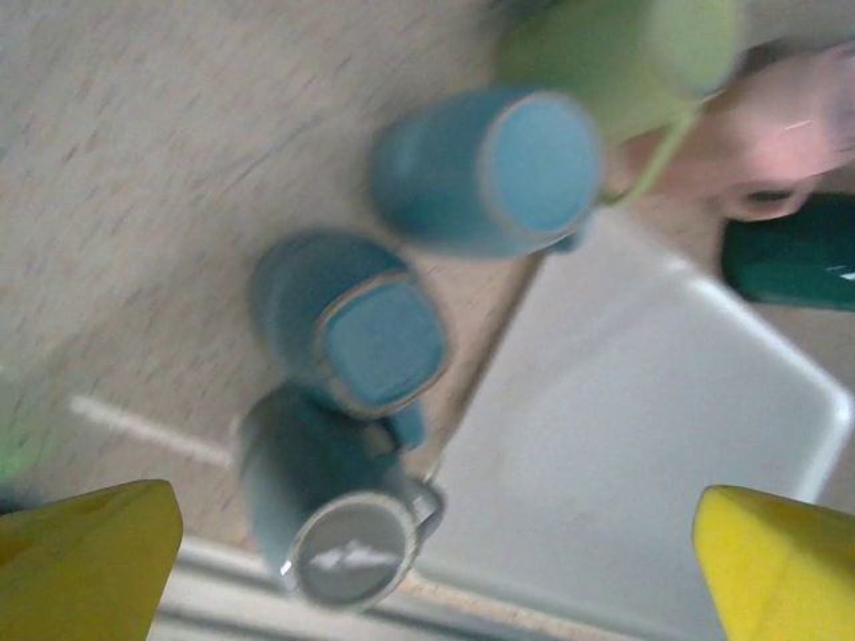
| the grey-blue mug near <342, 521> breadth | 7.2 cm. |
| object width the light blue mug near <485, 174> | 6.7 cm. |
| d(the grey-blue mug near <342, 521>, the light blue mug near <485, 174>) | 14.1 cm. |
